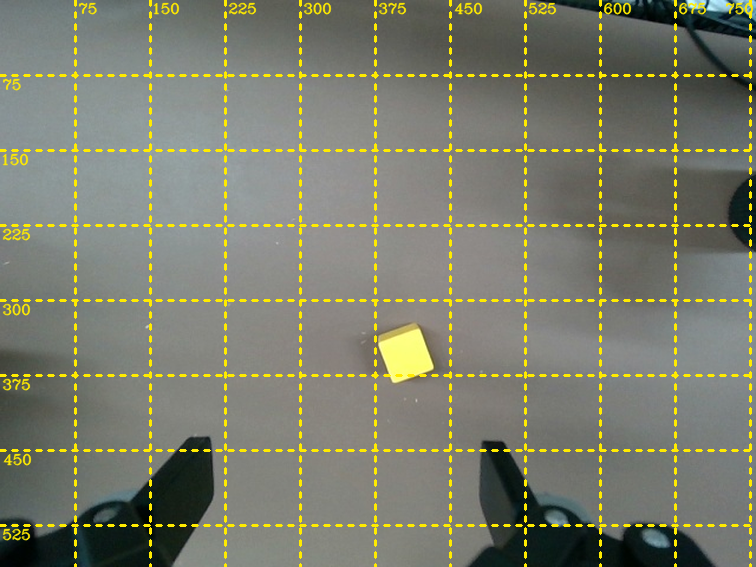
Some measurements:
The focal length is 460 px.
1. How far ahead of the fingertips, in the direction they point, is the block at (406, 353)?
The gripper's remaining advance to be level with the block at (406, 353) is 13.4 inches.
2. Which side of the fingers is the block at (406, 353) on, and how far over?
With respect to the gripper tips, the lateral displacement of the block at (406, 353) is 1.6 inches right.
